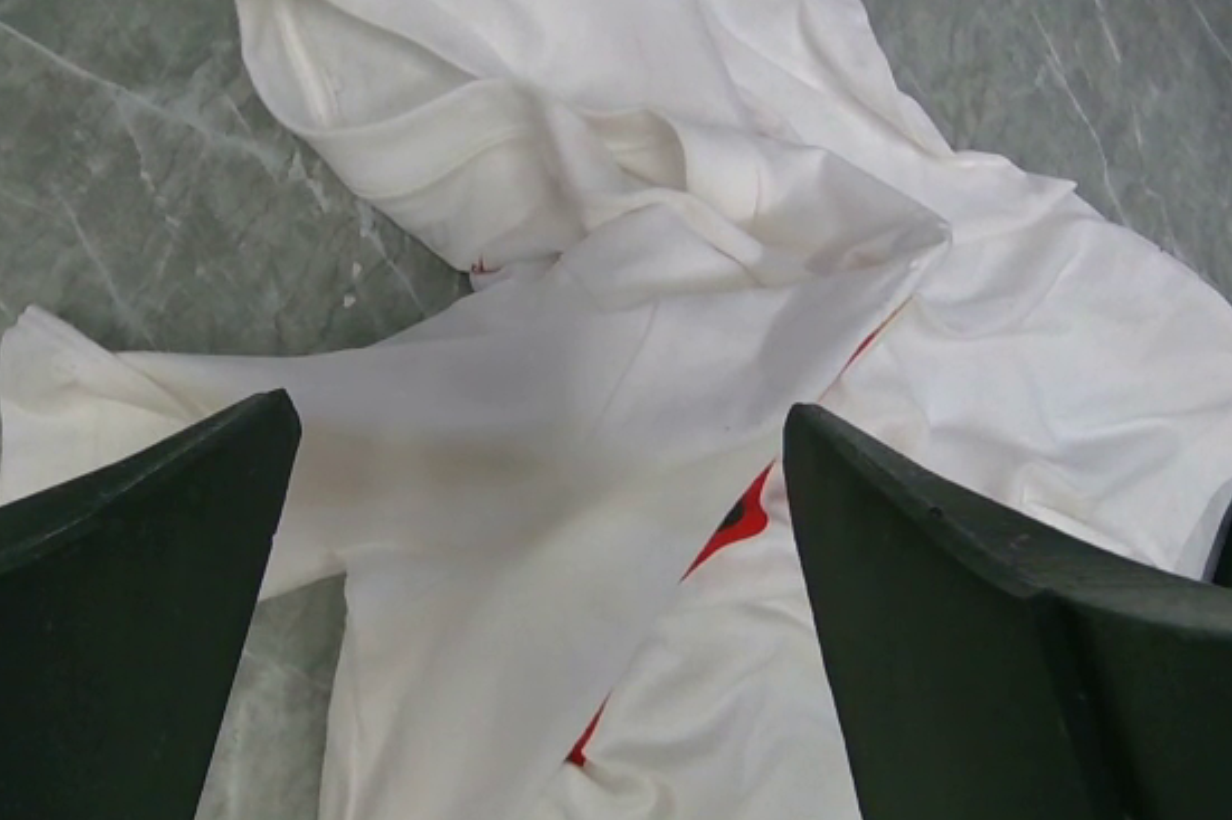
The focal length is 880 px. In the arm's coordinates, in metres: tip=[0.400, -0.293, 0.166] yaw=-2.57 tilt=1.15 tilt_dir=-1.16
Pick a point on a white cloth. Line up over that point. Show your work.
White cloth: at (555, 14)
Going straight down, the gripper lands at: (446, 456)
Error right in the image ≈ 0.040 m
Error up in the image ≈ 0.161 m
Image right, in the arm's axes = (cos(yaw), sin(yaw)) = (cos(-2.57), sin(-2.57)) = (-0.841, -0.541)
Image up, in the arm's axes = (-sin(yaw), cos(yaw)) = (0.541, -0.841)
Move = error right × image right + error up × image up = 0.040 × (-0.841, -0.541) + 0.161 × (0.541, -0.841) = (0.053, -0.157) m
Target = tip + move = (0.400, -0.293) + (0.053, -0.157) = (0.453, -0.450) m
Distance to move = √(0.053² + (-0.157)²) = 0.166 m
Lined up before moving (within 0.02 m)? 0.166 ≥ 0.02, so no
